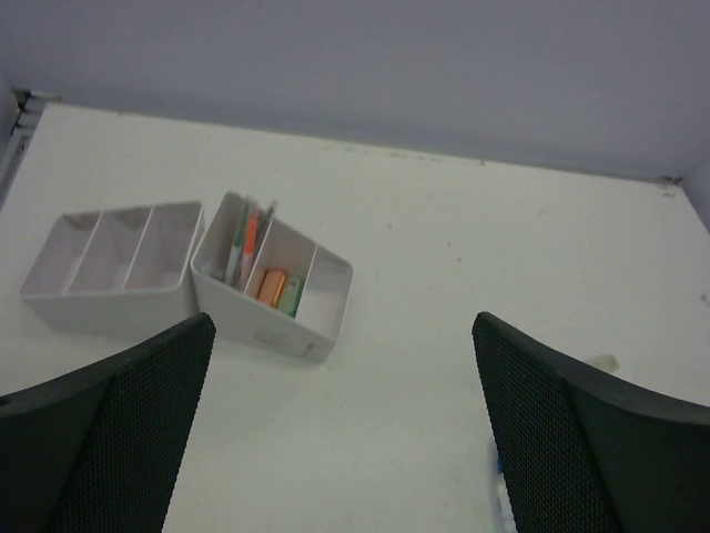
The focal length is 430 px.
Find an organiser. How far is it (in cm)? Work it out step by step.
Location: (109, 274)
Edge pixels: (107, 210), (118, 337)
Size in pixels = sqrt((118 - 107)**2 + (337 - 210)**2) = 127 px
Actual size ~ 12.6 cm
Distance = focal length * actual size / size in pixels = 430 * 12.6 / 127 = 42.7 cm
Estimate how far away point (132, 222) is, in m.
0.426
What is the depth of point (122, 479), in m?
0.094
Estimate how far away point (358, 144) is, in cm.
68.4
